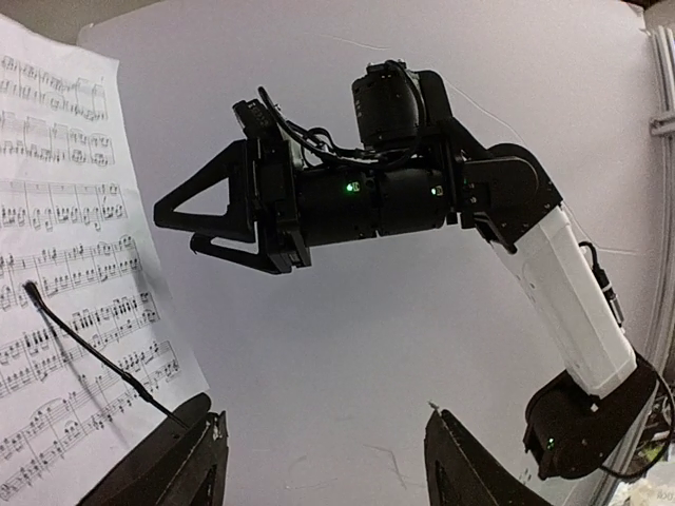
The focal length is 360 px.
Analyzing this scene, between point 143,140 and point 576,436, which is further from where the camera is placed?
point 143,140

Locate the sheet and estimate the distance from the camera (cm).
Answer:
(63, 265), 17.5 cm

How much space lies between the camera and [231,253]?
297 mm

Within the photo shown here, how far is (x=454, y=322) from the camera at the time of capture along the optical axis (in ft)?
1.533

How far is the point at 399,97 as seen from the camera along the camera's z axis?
235mm

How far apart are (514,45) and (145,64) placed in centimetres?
57.4

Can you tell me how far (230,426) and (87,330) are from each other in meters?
0.449

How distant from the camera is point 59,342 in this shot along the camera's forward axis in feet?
0.512

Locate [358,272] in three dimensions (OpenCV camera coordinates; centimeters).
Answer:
(4.1, 3.4, 48.3)

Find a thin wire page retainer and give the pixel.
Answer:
(87, 346)

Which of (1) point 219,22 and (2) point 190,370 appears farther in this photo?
(1) point 219,22

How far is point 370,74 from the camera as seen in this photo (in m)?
0.240

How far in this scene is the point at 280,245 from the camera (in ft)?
0.810

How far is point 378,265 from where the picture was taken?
47.6 centimetres

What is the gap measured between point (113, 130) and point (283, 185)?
0.535 feet

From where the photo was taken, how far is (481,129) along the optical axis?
0.428 m

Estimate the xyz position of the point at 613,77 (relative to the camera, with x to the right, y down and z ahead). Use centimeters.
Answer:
(42.8, -25.4, 37.9)

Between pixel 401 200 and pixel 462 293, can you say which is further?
pixel 462 293

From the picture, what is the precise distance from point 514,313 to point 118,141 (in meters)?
0.509
